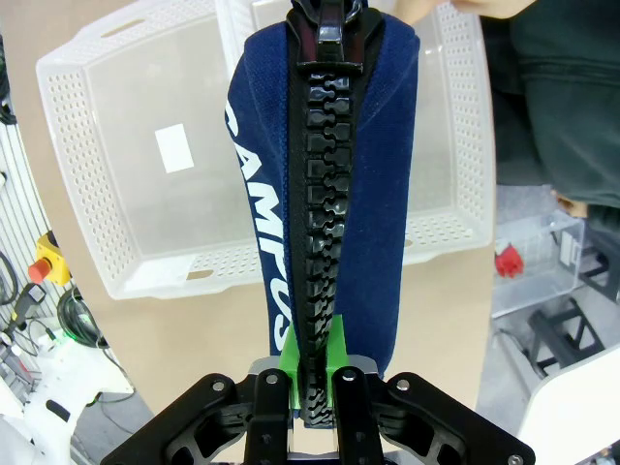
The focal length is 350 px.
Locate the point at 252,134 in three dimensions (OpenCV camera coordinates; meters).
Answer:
(-0.019, -0.034, 0.112)

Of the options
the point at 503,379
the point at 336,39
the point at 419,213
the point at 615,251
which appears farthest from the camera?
the point at 503,379

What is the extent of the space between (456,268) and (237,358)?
333mm

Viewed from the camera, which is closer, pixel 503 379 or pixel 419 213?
pixel 419 213

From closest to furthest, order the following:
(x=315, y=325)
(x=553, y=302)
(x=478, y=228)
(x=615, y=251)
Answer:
(x=315, y=325), (x=478, y=228), (x=615, y=251), (x=553, y=302)

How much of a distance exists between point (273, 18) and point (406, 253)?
0.883 feet

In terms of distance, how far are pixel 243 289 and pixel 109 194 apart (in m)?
0.21

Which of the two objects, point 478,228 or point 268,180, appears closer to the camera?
point 268,180

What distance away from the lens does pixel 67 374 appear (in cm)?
55.5

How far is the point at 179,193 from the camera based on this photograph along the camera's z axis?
0.39 m

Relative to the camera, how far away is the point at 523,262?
1.37m

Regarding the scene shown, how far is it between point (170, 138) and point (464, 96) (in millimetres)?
312

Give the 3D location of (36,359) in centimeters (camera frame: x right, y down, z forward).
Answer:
(-72.9, 32.4, 68.5)

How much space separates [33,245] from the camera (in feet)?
1.87

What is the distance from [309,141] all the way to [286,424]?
0.249ft

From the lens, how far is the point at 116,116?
34.7cm

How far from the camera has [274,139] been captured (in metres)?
0.10

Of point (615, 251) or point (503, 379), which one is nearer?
point (615, 251)

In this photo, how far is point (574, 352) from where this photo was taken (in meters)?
1.20

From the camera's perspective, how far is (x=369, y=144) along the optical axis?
0.371 feet

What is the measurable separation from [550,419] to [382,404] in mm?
804

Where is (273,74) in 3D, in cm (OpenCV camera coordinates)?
(-1.1, -4.9, 9.7)

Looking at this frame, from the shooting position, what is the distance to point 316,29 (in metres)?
0.09
